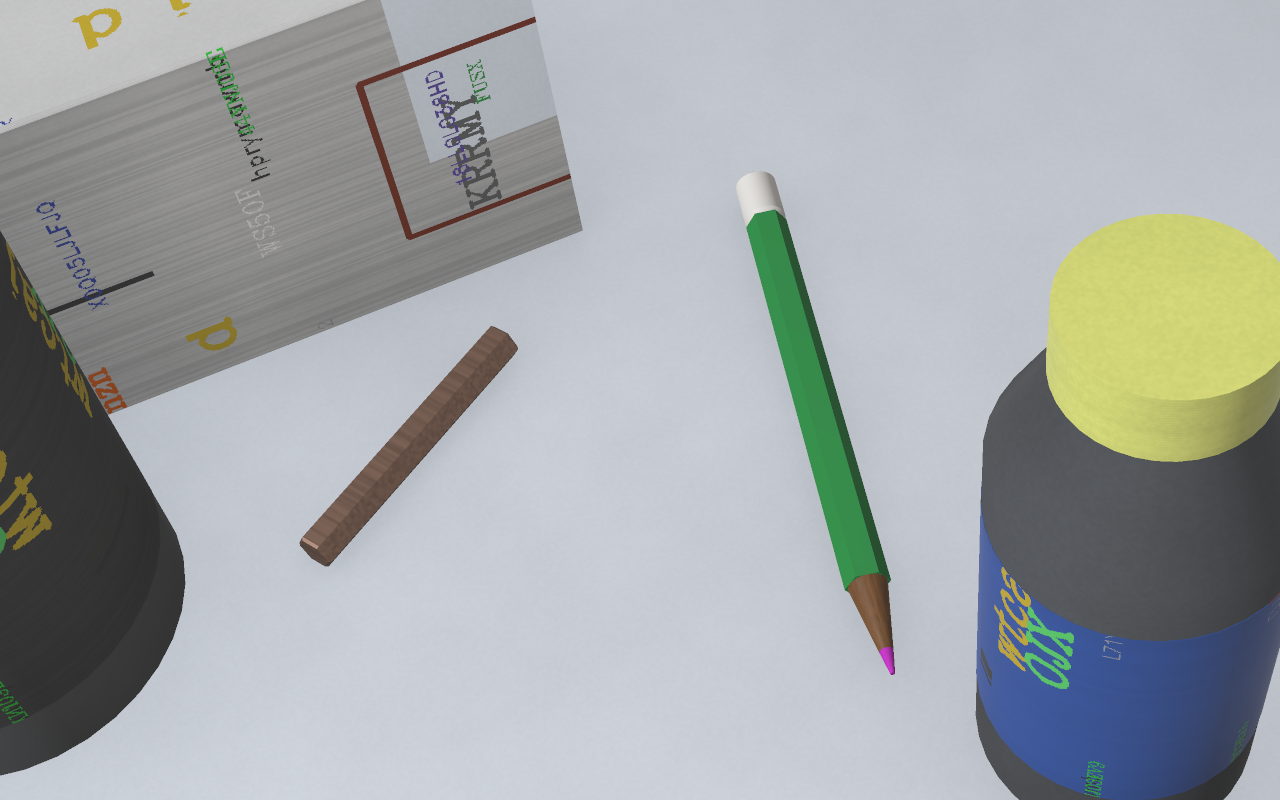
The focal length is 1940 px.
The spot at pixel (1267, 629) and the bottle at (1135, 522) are 3.7 centimeters apart.
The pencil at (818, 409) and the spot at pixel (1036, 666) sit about 9.3 centimeters from each other.
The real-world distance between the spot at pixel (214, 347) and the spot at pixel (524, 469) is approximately 7.0 centimeters.
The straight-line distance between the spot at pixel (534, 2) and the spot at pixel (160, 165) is 13.0 centimeters.
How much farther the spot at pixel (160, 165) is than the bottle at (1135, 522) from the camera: 10.3 centimeters.
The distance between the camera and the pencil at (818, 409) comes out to 36.5 centimeters.
